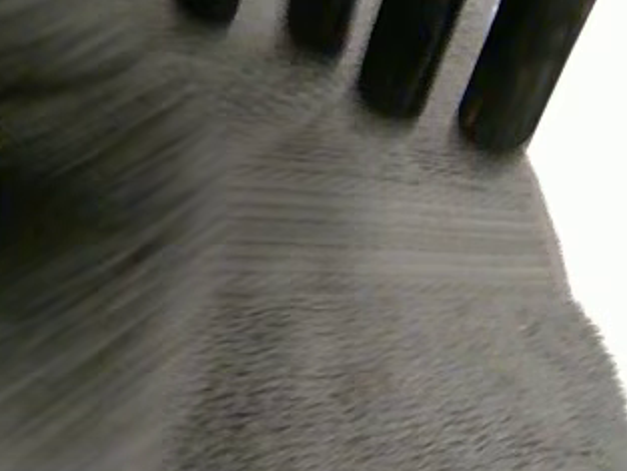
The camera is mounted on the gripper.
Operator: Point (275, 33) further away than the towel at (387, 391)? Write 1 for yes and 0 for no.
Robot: 1
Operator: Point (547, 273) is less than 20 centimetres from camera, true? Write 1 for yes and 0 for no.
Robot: 0
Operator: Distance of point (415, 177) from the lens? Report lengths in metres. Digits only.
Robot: 0.246
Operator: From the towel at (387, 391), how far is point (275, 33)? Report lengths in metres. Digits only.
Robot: 0.108
